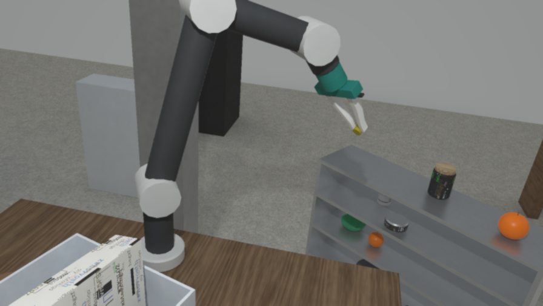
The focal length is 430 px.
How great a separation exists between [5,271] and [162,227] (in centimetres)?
35.7

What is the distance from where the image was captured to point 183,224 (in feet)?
6.116

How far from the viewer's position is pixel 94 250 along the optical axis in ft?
2.402

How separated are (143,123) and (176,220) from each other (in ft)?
1.475

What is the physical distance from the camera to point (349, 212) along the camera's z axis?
168.1cm

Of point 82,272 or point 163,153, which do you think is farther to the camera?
point 163,153

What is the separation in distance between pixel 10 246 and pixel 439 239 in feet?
4.390

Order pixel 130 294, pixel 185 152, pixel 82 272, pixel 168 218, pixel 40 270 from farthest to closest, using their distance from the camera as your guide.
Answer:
1. pixel 185 152
2. pixel 168 218
3. pixel 40 270
4. pixel 130 294
5. pixel 82 272

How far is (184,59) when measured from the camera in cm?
81.5

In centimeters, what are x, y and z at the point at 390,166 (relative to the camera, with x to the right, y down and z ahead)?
(47.0, 5.4, 170.6)

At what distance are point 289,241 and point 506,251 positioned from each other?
135.8cm

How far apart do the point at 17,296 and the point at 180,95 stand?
18.85 inches

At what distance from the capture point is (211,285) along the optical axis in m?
0.960

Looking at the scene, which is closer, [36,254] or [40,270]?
[40,270]

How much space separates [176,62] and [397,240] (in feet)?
3.541

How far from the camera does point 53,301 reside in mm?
591

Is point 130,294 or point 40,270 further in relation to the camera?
point 40,270

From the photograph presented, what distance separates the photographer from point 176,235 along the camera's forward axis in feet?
3.445

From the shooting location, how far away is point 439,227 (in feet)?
5.340

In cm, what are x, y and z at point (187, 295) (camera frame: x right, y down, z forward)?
(-14.9, 25.3, 76.6)

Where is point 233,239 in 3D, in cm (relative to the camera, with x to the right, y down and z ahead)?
(-21.9, 49.1, 246.1)

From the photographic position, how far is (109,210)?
261.2 centimetres

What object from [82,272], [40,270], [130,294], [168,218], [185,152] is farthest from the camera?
[185,152]
